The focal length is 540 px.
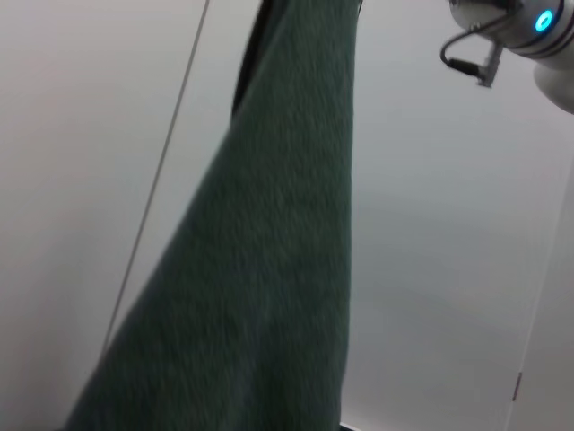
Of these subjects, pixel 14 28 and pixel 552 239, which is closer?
pixel 14 28

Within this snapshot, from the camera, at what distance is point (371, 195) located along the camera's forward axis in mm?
889

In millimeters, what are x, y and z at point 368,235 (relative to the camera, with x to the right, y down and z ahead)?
(141, 28, 884)

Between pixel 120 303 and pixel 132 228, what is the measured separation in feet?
0.268

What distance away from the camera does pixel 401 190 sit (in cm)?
87.5

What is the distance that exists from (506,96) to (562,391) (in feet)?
1.435

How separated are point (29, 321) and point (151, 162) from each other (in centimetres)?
19.5

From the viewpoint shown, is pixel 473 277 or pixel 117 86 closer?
pixel 117 86

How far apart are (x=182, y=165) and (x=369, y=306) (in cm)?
40.9

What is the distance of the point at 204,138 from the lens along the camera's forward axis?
64.3cm

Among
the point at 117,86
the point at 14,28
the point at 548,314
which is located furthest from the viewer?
the point at 548,314

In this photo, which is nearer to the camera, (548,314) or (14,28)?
(14,28)

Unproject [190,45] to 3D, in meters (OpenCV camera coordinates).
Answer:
(-0.098, -0.188, 0.597)

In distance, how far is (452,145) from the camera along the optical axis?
85.7cm

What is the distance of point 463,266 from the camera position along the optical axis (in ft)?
2.737

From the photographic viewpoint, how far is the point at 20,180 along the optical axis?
467 mm

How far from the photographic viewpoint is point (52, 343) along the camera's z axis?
20.77 inches

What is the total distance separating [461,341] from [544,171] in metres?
0.280

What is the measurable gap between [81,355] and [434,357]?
1.705 feet

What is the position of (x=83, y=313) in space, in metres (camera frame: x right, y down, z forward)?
(-0.197, 0.096, 0.550)

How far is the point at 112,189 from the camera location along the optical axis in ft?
1.795

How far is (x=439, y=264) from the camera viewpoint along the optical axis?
84.6 centimetres

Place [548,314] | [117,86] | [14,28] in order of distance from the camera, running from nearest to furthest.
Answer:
[14,28] < [117,86] < [548,314]
